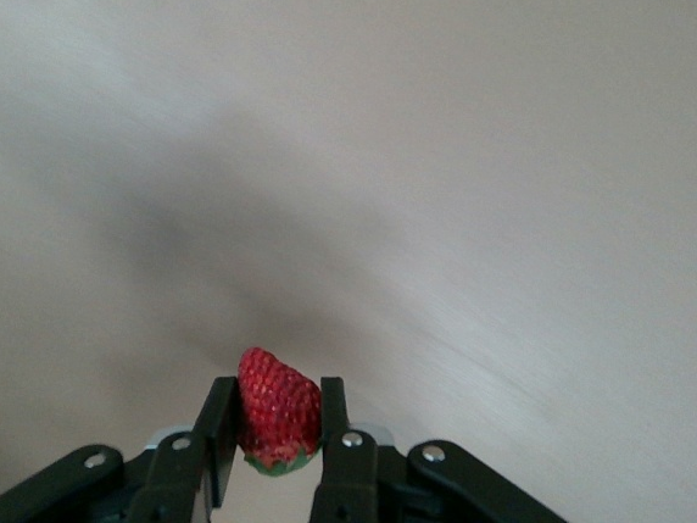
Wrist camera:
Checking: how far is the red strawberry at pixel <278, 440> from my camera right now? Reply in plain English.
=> Measured from the camera, the red strawberry at pixel <278, 440> is 13.3 cm away.
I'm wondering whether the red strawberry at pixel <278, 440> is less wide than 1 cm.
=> no
